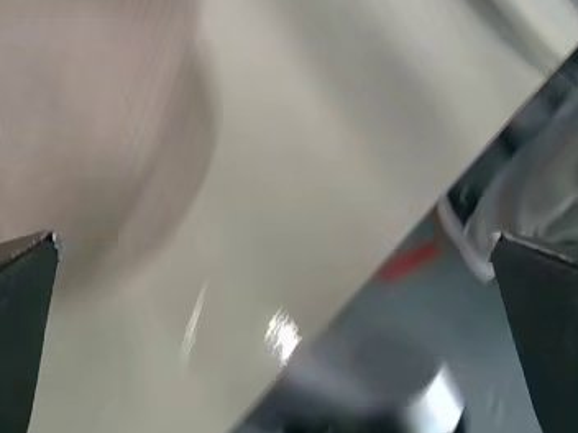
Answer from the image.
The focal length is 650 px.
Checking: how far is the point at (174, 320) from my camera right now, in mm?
197

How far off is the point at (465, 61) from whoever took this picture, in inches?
16.3

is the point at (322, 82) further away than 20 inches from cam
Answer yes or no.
No.

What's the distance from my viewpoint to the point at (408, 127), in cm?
33.7

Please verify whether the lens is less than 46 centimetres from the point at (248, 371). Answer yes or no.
Yes.

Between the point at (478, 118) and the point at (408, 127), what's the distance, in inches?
3.0

